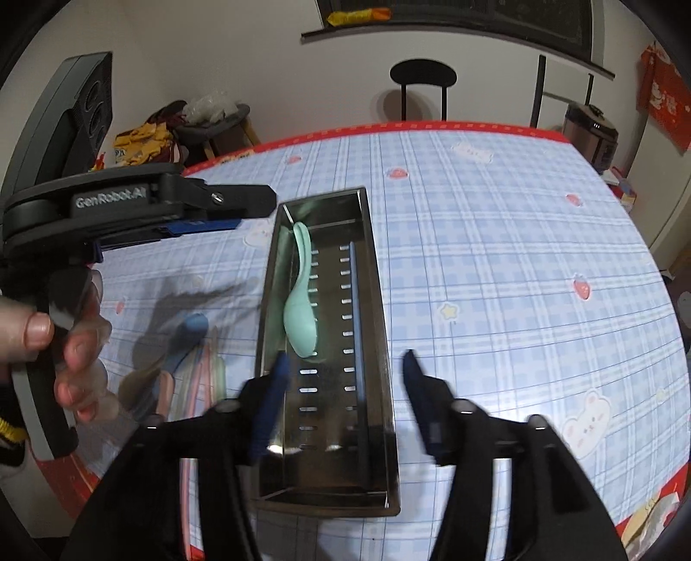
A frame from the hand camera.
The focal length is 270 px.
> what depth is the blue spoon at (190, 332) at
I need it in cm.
It's about 25.1 cm away.
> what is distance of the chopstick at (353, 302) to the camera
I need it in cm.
The chopstick at (353, 302) sits about 23.8 cm away.
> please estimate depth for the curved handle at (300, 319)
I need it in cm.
The depth is 21.2 cm.
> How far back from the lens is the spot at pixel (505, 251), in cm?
It's 23.9 cm away.
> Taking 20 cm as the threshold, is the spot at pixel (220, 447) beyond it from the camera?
No.
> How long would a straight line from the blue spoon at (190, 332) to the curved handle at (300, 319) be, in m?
Best guess: 0.138 m.
